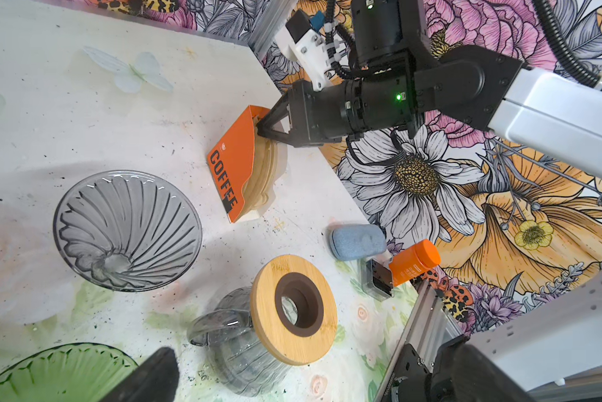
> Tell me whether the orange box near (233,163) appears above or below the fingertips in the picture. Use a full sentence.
The orange box near (233,163) appears above the fingertips in the picture.
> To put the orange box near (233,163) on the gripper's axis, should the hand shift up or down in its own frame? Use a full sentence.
In the gripper's frame, pointing straight at the orange box near (233,163) requires the gripper to move down.
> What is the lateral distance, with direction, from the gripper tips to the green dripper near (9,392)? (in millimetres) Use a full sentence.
Measured sideways from the fingers, the position of the green dripper near (9,392) is 177 mm left.
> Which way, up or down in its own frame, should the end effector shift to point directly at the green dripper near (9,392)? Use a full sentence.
In the tool frame, pointing straight at the green dripper near (9,392) requires the gripper to move down.
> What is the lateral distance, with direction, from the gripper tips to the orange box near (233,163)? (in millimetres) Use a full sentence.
Measured sideways from the fingers, the position of the orange box near (233,163) is 115 mm left.
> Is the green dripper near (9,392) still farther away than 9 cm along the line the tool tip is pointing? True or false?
false
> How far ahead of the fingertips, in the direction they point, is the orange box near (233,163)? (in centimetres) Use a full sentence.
In the gripper's forward direction, the gap from the tips to the orange box near (233,163) measures 32.5 cm.
